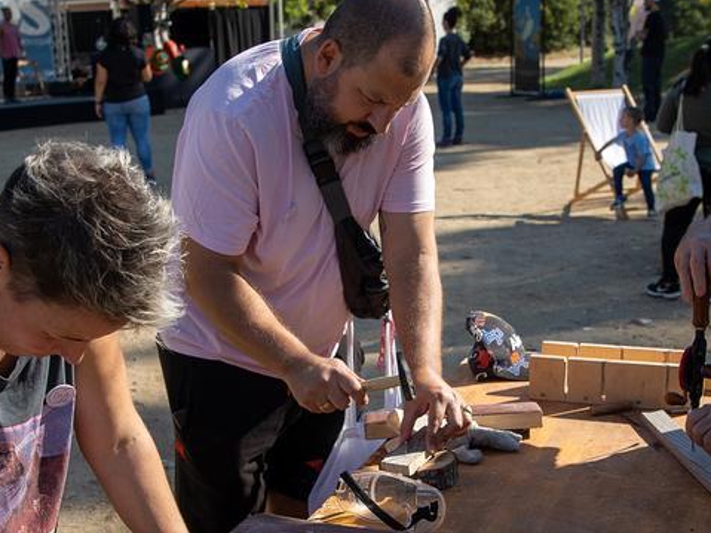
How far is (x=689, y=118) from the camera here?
25.6 ft

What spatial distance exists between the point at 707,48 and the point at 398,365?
16.9ft

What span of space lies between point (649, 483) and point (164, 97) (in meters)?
21.1

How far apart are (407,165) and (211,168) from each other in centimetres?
56

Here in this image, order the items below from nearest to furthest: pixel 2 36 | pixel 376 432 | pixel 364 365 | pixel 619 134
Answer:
1. pixel 376 432
2. pixel 364 365
3. pixel 619 134
4. pixel 2 36

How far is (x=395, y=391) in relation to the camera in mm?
3596

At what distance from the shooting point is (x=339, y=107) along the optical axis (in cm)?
271

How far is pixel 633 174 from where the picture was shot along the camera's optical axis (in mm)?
10701

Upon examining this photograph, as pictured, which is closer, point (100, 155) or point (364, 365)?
point (100, 155)

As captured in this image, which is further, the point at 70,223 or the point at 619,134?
the point at 619,134

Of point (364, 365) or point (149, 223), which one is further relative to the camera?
point (364, 365)

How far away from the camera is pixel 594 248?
30.9 feet

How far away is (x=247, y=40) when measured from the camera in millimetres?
27261

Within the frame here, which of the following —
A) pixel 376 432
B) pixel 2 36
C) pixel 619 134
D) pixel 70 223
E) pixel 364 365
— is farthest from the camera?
pixel 2 36

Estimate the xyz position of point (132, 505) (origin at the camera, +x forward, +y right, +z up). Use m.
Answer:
(2.19, -0.43, -0.46)

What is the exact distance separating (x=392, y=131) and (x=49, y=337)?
1.44 m

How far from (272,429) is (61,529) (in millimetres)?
1961

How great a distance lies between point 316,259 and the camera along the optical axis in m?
2.87

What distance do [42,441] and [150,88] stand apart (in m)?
21.2

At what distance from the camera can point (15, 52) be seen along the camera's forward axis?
2267cm

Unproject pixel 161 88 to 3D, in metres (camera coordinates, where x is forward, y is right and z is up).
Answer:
(22.83, -3.75, 3.39)

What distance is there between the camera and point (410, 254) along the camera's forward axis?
9.97 feet

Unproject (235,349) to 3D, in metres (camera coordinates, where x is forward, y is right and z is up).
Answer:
(2.80, -0.29, -0.20)
